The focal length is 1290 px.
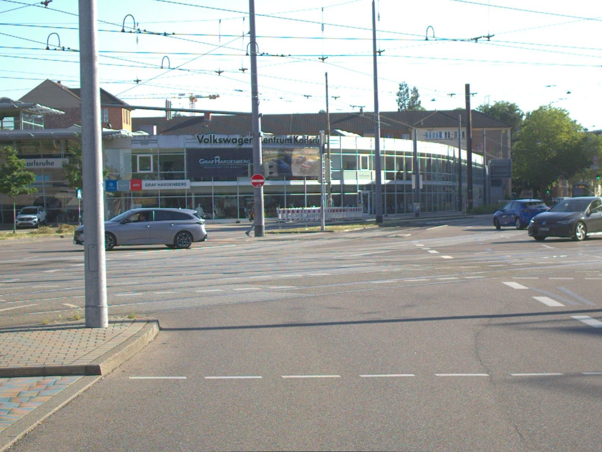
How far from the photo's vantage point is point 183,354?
44.3 ft

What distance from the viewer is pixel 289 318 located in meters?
17.5

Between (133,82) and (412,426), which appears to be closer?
(412,426)

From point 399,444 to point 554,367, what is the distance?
14.9 feet

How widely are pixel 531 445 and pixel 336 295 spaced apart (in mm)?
12570

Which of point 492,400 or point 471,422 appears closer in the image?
point 471,422

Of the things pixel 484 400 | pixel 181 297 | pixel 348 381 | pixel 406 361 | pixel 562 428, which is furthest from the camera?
pixel 181 297

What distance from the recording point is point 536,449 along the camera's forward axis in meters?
8.32

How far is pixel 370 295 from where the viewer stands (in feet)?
68.5

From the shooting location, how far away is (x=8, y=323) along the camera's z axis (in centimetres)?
1688

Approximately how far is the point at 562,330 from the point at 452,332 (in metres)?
1.50

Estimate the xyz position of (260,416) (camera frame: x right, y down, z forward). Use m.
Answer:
(-0.30, 1.40, 9.52)

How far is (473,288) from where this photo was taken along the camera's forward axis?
2237 centimetres

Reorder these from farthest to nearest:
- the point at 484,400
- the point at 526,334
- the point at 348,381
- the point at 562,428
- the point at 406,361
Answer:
the point at 526,334 → the point at 406,361 → the point at 348,381 → the point at 484,400 → the point at 562,428

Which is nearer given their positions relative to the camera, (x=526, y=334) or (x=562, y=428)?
(x=562, y=428)

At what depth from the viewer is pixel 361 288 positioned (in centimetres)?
2238

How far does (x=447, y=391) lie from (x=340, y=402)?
1143 millimetres

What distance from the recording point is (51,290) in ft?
77.4

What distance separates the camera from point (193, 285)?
2423 centimetres

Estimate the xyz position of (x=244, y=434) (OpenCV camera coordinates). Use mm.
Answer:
(-383, 1405, 8759)

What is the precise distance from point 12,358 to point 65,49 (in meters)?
19.7

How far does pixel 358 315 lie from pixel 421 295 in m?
3.25

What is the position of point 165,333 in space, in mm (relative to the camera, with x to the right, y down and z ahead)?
(-1566, 1227, 14908)
